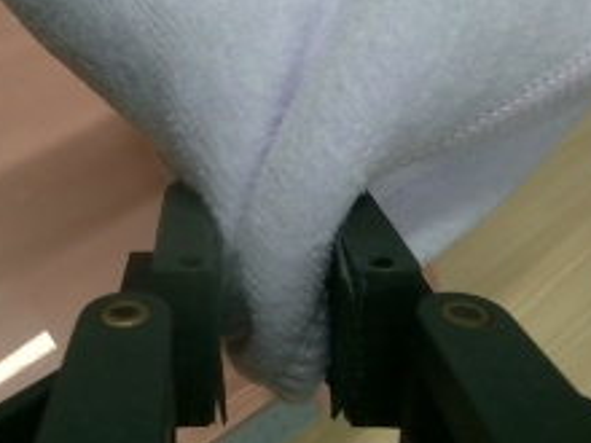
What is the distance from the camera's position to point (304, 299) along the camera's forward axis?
0.091 meters

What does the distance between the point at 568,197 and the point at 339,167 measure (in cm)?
32.7

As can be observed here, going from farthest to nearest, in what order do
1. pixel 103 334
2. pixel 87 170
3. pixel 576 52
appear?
pixel 87 170, pixel 576 52, pixel 103 334

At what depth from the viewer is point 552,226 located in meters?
0.362

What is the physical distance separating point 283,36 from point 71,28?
0.110 ft

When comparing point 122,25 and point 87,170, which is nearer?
point 122,25

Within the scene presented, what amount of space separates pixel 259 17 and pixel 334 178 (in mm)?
28

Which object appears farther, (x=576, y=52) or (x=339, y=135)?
(x=576, y=52)

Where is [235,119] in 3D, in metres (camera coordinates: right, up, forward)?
(-0.010, 0.016, 0.089)

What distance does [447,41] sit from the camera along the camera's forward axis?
0.098 metres

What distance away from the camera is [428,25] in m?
0.094

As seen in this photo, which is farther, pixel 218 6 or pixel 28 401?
pixel 218 6

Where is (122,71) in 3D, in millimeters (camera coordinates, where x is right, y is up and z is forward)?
(-28, 24, 89)

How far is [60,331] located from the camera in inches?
10.04

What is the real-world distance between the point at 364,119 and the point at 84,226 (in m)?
0.222

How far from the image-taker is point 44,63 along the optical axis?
0.305m

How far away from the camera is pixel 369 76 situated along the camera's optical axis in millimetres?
86

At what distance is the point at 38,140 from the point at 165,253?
0.242 meters

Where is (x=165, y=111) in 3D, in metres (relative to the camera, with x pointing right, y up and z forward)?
(-0.021, 0.018, 0.091)

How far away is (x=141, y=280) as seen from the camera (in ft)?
0.271

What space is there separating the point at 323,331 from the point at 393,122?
0.034 m

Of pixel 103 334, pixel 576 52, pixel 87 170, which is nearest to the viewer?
pixel 103 334

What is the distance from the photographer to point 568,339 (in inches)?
13.14
